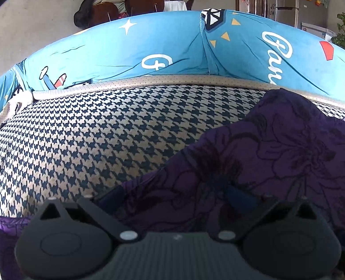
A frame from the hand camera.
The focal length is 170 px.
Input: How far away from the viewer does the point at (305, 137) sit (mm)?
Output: approximately 148 mm
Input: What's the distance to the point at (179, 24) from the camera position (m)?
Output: approximately 0.31 m
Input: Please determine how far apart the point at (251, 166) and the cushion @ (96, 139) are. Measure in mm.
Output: approximately 223 mm
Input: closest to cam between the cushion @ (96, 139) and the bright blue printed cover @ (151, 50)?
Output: the cushion
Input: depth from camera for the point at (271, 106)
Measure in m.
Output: approximately 0.18 m
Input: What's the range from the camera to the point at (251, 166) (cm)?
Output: approximately 13 cm
